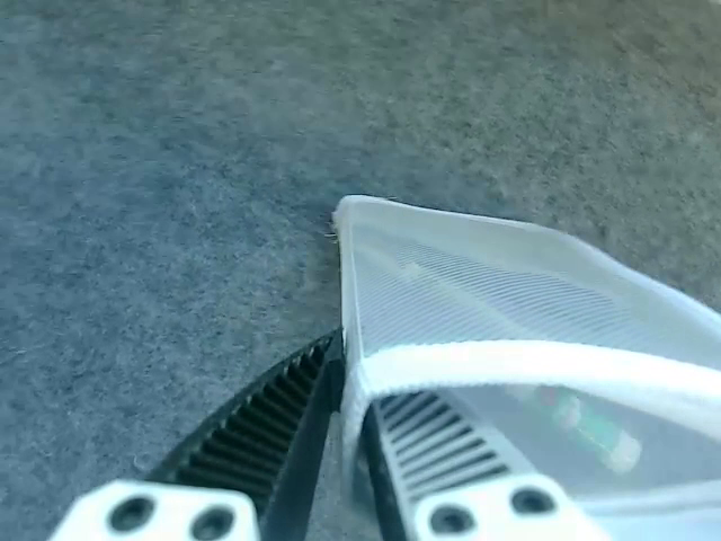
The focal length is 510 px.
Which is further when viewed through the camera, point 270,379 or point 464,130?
point 464,130

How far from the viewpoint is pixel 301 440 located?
0.10m

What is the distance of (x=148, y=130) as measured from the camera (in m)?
0.31

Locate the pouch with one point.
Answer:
(484, 293)

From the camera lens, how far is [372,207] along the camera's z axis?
0.992 ft

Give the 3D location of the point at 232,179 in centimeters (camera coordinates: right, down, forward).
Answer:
(-7.6, -5.3, 30.3)

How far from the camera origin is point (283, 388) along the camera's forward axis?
0.11 metres

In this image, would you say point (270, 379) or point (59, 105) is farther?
point (59, 105)

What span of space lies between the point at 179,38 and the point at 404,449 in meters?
0.32

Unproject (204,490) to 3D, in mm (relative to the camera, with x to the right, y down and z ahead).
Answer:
(-23, 33, 77)

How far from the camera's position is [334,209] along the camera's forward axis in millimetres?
306

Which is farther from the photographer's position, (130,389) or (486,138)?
(486,138)

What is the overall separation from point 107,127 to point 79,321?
0.386ft

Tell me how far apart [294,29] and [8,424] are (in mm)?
285

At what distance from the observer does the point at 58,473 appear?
0.24m

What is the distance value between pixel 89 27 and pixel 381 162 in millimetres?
207

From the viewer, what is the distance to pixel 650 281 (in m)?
0.31

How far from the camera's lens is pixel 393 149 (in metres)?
0.32
